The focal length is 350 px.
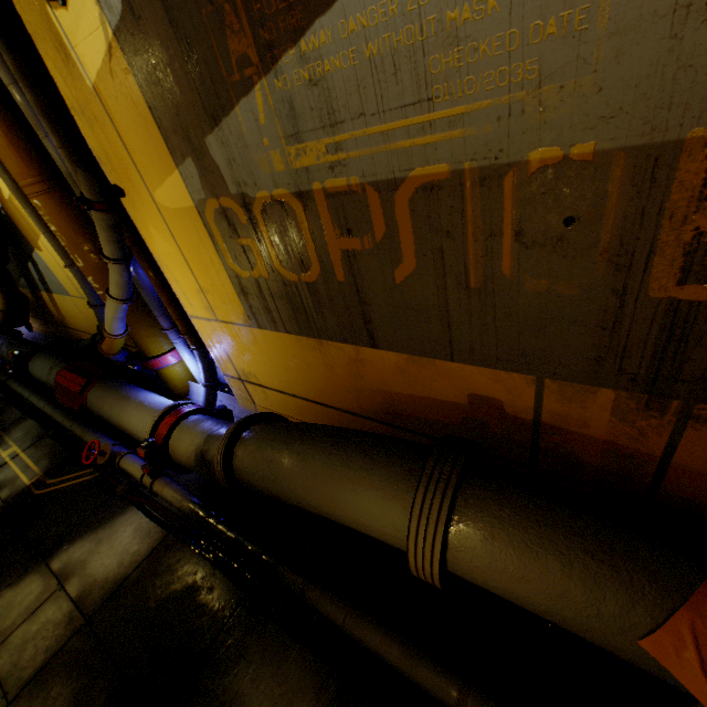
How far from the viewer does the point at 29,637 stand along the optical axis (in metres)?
3.84

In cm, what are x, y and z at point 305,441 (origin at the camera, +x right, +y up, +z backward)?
(-40, -74, -297)

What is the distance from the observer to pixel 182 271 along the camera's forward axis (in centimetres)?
423

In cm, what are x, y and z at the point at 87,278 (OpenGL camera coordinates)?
(-404, 113, -538)

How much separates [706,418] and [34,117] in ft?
22.3

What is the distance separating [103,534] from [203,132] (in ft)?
16.6

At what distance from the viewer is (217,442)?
4.06 meters

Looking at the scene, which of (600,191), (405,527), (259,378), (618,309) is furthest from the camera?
(259,378)

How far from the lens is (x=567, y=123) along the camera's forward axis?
5.24ft

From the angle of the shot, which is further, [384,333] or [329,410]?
[329,410]

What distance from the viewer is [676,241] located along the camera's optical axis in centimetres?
164

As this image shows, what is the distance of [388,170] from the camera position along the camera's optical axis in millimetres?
2166

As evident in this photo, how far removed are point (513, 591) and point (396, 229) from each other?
228 cm

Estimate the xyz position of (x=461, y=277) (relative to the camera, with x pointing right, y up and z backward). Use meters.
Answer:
(0.71, 0.50, -2.34)

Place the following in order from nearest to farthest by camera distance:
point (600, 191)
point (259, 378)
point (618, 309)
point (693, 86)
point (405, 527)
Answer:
point (693, 86), point (600, 191), point (618, 309), point (405, 527), point (259, 378)

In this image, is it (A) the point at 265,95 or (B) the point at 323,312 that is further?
(B) the point at 323,312

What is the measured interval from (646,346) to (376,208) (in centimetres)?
180

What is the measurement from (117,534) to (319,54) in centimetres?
567

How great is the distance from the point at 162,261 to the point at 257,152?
2.41 metres

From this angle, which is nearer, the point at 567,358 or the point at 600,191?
the point at 600,191

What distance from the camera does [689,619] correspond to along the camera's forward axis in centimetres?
160

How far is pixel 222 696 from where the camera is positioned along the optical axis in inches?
120

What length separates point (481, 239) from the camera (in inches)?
83.3
